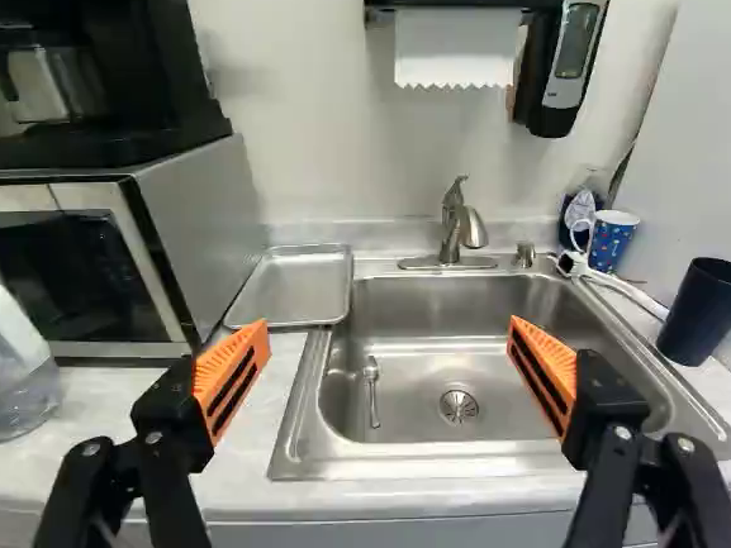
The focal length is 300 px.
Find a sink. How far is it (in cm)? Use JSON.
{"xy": [475, 379], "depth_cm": 73.8}
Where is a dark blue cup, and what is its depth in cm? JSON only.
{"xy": [710, 309], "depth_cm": 44.3}
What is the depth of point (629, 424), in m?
0.11
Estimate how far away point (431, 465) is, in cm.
37.8
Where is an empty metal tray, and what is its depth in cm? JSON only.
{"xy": [293, 285], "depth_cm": 72.0}
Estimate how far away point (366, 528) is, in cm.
36.3
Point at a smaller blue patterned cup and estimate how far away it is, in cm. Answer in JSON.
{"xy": [613, 242], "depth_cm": 68.8}
